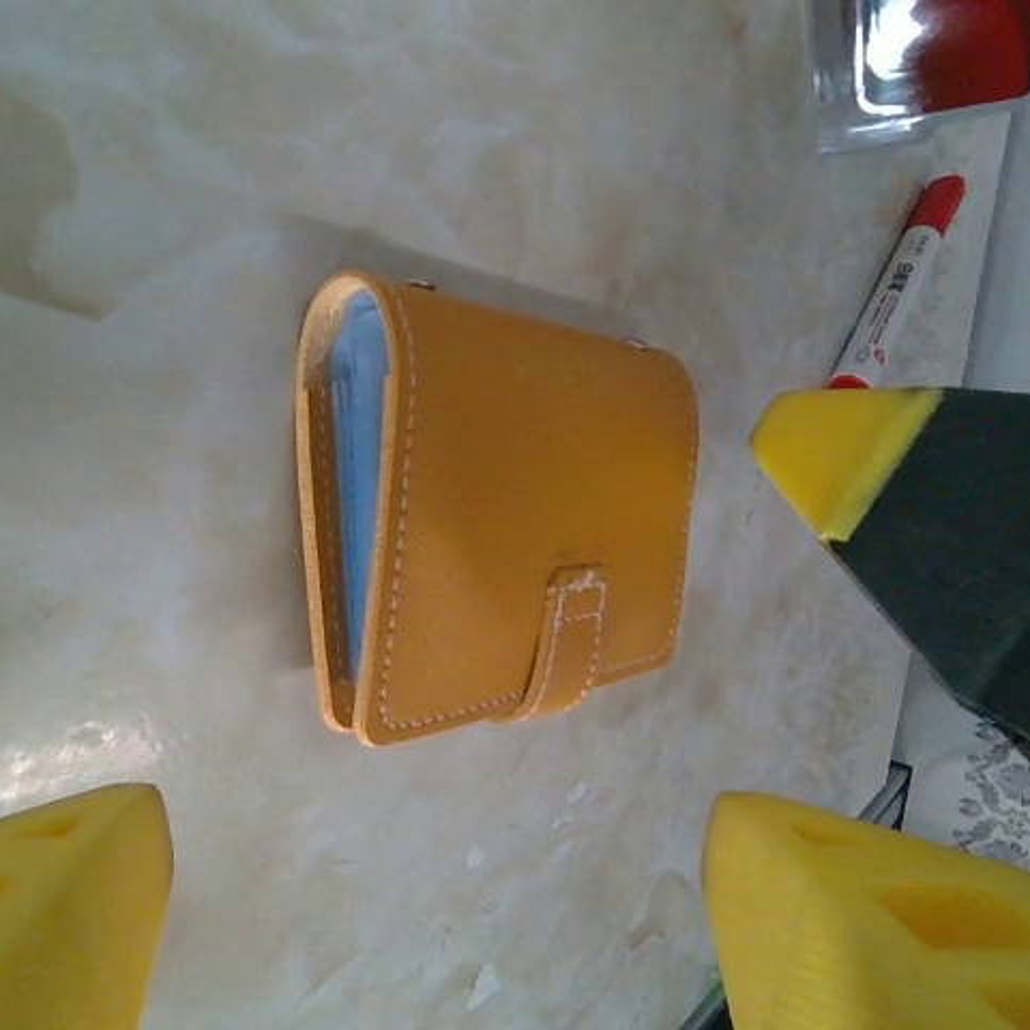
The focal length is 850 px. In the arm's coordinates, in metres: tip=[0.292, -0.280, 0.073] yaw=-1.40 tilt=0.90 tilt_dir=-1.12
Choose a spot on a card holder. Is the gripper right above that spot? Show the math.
Card holder: pixel (498, 460)
Spot straight below the gripper: (149, 687)
Gap right in the picture: about 0.051 m
Gap up in the picture: about 0.032 m
Picture right, in the arm's axes = (cos(yaw), sin(yaw)) = (cos(-1.40), sin(-1.40)) = (0.170, -0.985)
Picture up, in the arm's axes = (-sin(yaw), cos(yaw)) = (0.985, 0.170)
Move = gap right * picture right + gap up * picture up = 0.051 * (0.170, -0.985) + 0.032 * (0.985, 0.170) = (0.040, -0.045) m
Goal = tip + move = (0.292, -0.280) + (0.040, -0.045) = (0.332, -0.325) m
Distance to move = sqrt(0.040^2 + (-0.045)^2) = 0.060 m
Lined up (within 0.02 m)? 0.060 >= 0.02, so no
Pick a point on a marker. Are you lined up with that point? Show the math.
Marker: pixel (904, 280)
Spot straight below the gripper: (149, 687)
Gap right in the picture: about 0.343 m
Gap up in the picture: about 0.072 m
Picture right, in the arm's axes = (cos(yaw), sin(yaw)) = (cos(-1.40), sin(-1.40)) = (0.170, -0.985)
Picture up, in the arm's axes = (-sin(yaw), cos(yaw)) = (0.985, 0.170)
Move = gap right * picture right + gap up * picture up = 0.343 * (0.170, -0.985) + 0.072 * (0.985, 0.170) = (0.129, -0.326) m
Goal = tip + move = (0.292, -0.280) + (0.129, -0.326) = (0.421, -0.606) m
Distance to move = sqrt(0.129^2 + (-0.326)^2) = 0.351 m
Lined up (within 0.02 m)? 0.351 >= 0.02, so no
